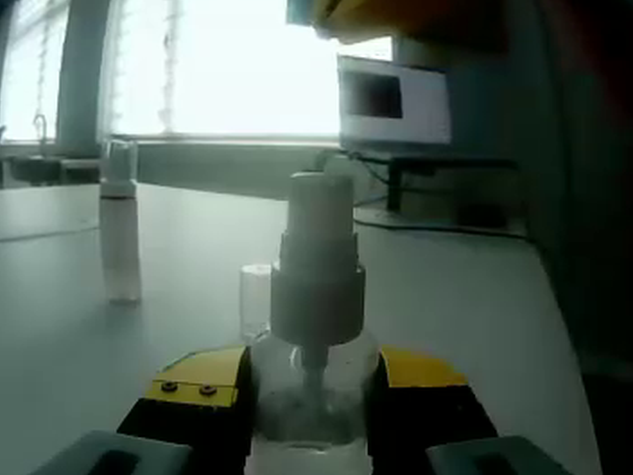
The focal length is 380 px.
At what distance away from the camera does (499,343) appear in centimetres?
23.5

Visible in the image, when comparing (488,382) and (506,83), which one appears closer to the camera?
(488,382)

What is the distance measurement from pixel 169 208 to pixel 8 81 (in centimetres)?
405.1

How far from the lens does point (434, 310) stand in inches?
11.67

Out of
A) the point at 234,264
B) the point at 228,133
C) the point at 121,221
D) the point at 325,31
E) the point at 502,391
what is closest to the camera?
the point at 325,31

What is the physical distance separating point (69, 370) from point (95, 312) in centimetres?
8.0

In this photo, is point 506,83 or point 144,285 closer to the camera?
point 144,285

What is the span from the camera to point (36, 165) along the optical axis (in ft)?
5.75

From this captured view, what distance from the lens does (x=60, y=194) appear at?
78.6 cm

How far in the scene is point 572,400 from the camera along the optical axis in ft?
0.52

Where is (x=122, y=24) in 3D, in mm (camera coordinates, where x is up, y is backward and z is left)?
(1278, -1861, 1183)

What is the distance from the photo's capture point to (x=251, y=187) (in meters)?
1.57

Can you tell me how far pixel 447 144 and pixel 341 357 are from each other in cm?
104.3

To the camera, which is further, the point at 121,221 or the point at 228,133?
the point at 228,133

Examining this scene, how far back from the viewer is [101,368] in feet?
0.58

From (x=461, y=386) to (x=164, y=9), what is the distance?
2188 millimetres

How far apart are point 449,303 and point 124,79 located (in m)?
2.22

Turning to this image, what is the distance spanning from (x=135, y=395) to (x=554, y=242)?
3.574 ft

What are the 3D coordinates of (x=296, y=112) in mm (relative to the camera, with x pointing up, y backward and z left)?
(480, -1417, 73)

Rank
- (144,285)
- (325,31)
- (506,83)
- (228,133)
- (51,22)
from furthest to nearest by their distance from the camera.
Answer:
(51,22)
(228,133)
(506,83)
(144,285)
(325,31)

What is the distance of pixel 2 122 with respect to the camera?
300.6cm

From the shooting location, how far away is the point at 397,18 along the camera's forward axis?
8.2 centimetres

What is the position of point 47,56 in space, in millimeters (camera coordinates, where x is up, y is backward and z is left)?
(1488, -2425, 2314)
